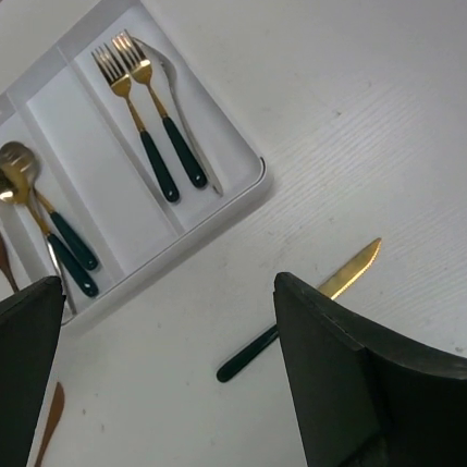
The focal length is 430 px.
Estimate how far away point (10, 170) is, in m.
0.477
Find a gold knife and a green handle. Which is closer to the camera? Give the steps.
Gold knife: at (358, 263), depth ≈ 38.0 cm
Green handle: at (194, 171), depth ≈ 42.4 cm
Compare the depths: 38.0 < 42.4
Answer: gold knife
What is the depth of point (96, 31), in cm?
48.1
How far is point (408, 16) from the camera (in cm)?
38.5
